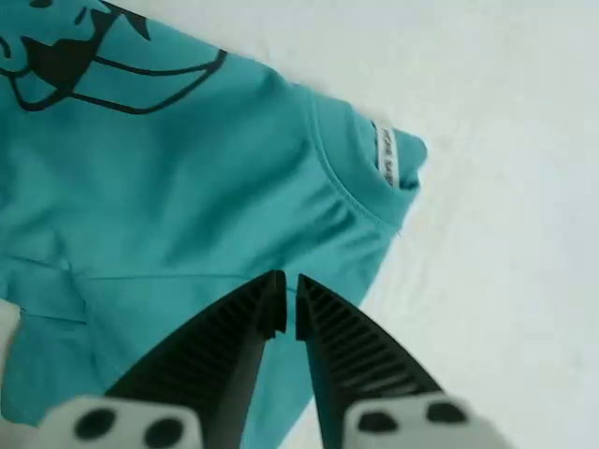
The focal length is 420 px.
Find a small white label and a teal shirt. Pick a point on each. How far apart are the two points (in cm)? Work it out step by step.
Small white label: pixel (386, 136), depth ~ 23.8 cm
Teal shirt: pixel (171, 172), depth ~ 21.7 cm
Gap in the image plane ~ 11.6 cm
Depth gap = 23.8 - 21.7 = 2.1 cm
Distance = sqrt(gap in the image plane**2 + depth gap**2) = sqrt(11.6**2 + 2.1**2) = 11.8 cm
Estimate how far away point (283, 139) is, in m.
0.226
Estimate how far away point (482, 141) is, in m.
0.250
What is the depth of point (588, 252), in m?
0.266
